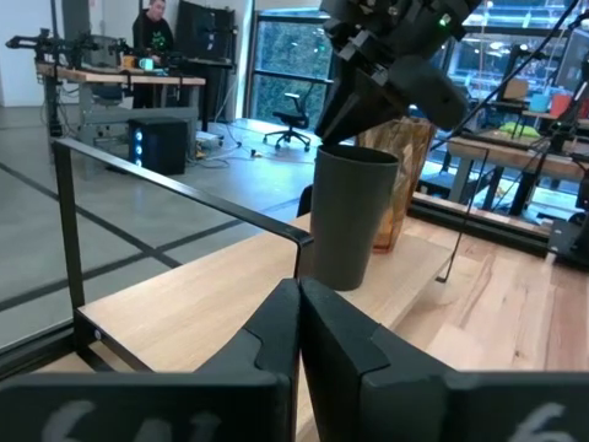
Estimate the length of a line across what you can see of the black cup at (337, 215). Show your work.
Actual size: about 6.1 cm
Edges: (312, 210), (378, 224)
Size in the image = sqrt((378 - 312)^2 + (224 - 210)^2) = 67 px
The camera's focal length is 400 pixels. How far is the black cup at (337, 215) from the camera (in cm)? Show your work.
Depth = focal length * actual size / size in the image = 400 * 6.1 / 67 = 36.4 cm
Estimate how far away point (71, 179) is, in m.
0.287
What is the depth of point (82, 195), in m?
3.004
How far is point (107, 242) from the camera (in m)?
2.359
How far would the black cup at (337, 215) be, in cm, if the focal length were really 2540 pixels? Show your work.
Depth = focal length * actual size / size in the image = 2540 * 6.1 / 67 = 231.3 cm
